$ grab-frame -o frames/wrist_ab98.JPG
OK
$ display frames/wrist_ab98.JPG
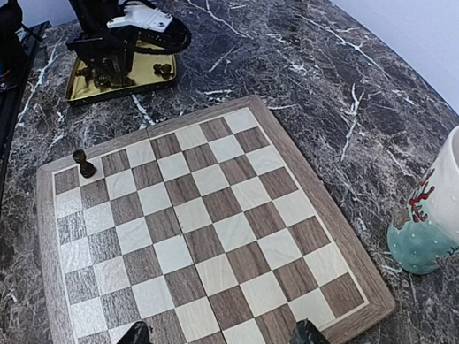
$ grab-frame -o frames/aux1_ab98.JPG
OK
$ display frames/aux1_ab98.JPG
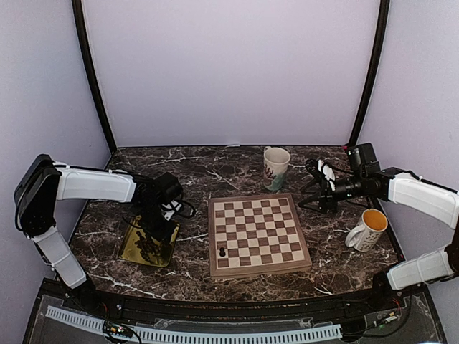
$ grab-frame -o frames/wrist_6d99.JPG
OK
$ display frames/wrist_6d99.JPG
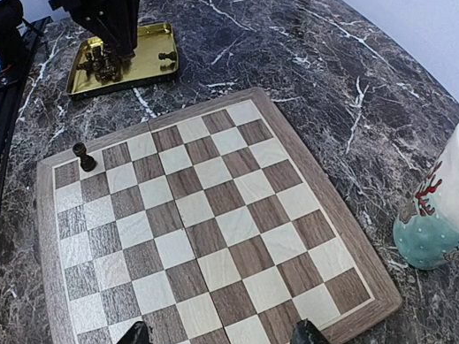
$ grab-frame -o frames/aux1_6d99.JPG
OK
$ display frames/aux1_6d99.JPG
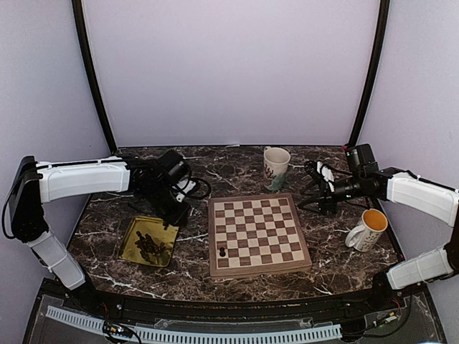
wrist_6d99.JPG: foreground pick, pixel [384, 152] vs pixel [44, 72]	pixel [384, 152]
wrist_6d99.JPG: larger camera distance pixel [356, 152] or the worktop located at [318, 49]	the worktop located at [318, 49]
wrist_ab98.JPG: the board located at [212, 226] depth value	27 centimeters
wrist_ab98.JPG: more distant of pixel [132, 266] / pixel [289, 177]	pixel [289, 177]
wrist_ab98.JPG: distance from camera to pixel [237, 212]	28 centimeters
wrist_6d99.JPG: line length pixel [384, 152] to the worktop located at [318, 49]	23 centimeters
